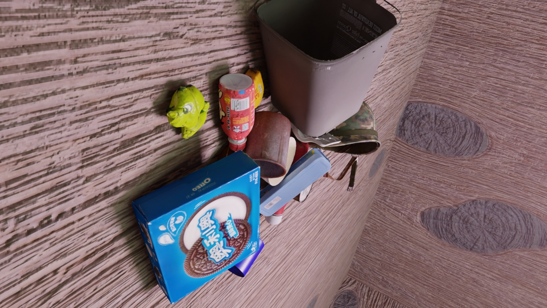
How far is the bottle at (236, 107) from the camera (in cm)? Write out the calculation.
Edge pixels: (236, 73), (238, 150)
True size parallel to the image plane ≈ 13.4 cm
Size in the image = √((238 − 236)² + (150 − 73)²) = 77 px
Focal length ≈ 390 px
Depth = focal length × true size / size in the image = 390 × 13.4 / 77 = 67.9 cm
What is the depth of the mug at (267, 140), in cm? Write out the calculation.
Edge pixels: (267, 111), (267, 178)
True size parallel to the image plane ≈ 13.2 cm
Size in the image = 178 − 111 = 67 px
Depth = focal length × true size / size in the image = 390 × 13.2 / 67 = 76.8 cm
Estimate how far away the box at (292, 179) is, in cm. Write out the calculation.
Edge pixels: (259, 211), (326, 156)
True size parallel to the image plane ≈ 20.5 cm
Size in the image = √((326 − 259)² + (211 − 156)²) = 87 px
Depth = focal length × true size / size in the image = 390 × 20.5 / 87 = 91.9 cm
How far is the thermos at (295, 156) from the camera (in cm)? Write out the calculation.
Edge pixels: (296, 139), (265, 219)
True size parallel to the image plane ≈ 21.6 cm
Size in the image = √((296 − 265)² + (219 − 139)²) = 86 px
Depth = focal length × true size / size in the image = 390 × 21.6 / 86 = 98.0 cm
